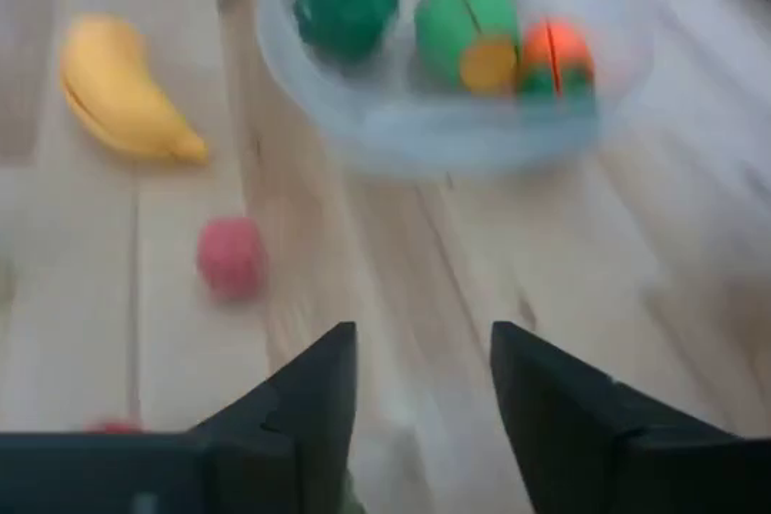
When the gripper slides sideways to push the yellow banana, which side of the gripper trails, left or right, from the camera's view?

Right.

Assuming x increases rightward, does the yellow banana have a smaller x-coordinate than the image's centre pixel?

Yes.

